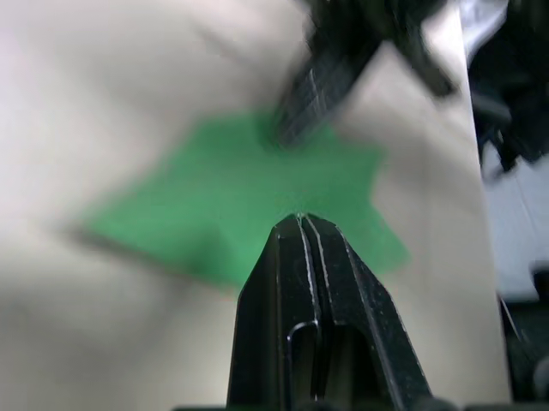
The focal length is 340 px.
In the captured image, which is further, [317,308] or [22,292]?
[22,292]

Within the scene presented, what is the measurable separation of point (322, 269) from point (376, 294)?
0.037 ft

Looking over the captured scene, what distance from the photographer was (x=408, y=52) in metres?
0.164

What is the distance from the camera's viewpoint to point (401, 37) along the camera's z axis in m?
0.161

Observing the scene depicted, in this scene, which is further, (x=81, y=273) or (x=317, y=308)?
(x=81, y=273)

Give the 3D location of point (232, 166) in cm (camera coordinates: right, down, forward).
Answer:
(-2.1, -1.9, 16.9)

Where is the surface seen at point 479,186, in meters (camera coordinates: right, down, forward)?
(0.151, -0.014, 0.247)

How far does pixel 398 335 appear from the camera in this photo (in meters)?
0.059

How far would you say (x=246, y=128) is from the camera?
0.616 feet

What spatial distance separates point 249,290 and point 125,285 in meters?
0.072

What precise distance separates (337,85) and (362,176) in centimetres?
6.0

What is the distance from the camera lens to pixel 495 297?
7.40 inches

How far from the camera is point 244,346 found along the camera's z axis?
6.1 cm

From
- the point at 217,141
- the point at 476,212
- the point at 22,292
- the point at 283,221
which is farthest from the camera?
the point at 476,212

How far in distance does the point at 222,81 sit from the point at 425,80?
0.113 m

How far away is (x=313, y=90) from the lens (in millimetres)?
163

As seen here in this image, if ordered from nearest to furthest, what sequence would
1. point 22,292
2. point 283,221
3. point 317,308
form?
1. point 317,308
2. point 283,221
3. point 22,292

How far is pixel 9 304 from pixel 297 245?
99 mm

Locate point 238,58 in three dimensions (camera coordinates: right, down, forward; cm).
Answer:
(-2.4, -9.6, 22.1)

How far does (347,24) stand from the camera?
0.537 feet

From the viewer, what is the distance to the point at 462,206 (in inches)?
8.86

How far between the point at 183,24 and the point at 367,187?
0.160 m

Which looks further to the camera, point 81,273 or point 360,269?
point 81,273
